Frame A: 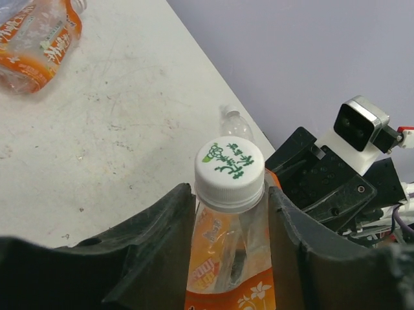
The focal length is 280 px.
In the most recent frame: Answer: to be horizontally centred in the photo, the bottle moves right.
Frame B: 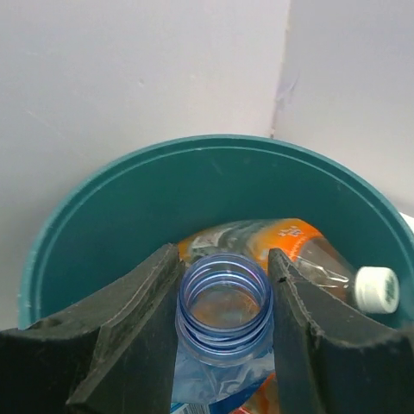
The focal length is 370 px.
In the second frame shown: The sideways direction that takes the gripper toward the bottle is right.
